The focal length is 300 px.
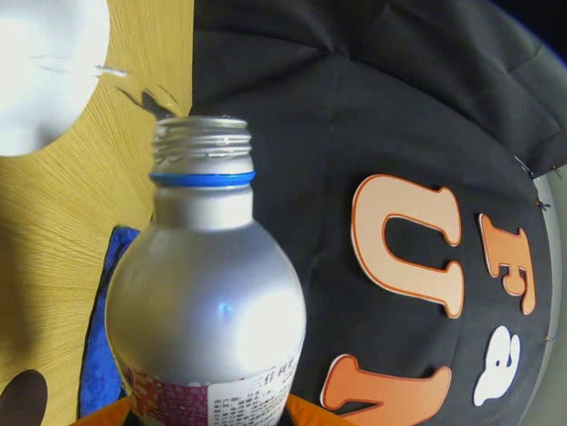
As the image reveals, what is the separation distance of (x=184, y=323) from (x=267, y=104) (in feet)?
1.989

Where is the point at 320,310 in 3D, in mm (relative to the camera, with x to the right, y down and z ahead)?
(66, 172, 447)

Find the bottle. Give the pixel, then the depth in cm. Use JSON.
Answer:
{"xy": [206, 314], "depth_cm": 5.9}

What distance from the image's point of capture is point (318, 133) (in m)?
0.584

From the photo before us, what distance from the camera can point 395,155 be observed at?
61.2 cm

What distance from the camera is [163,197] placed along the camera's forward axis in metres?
0.069

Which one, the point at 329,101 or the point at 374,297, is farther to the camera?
the point at 329,101

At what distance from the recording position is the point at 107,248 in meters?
0.304

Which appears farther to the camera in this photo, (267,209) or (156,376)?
(267,209)

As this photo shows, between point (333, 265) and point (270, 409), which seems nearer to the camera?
point (270, 409)

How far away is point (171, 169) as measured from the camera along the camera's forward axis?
0.068 meters

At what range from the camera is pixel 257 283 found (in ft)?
0.220

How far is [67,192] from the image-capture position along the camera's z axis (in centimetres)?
21.2

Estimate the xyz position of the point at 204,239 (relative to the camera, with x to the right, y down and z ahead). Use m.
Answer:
(-0.019, 0.007, 0.068)

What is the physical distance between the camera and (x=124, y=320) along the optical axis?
0.194 ft

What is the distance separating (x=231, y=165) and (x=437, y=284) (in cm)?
57.2

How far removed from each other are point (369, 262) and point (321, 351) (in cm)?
18.8

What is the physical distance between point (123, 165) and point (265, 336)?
1.123ft
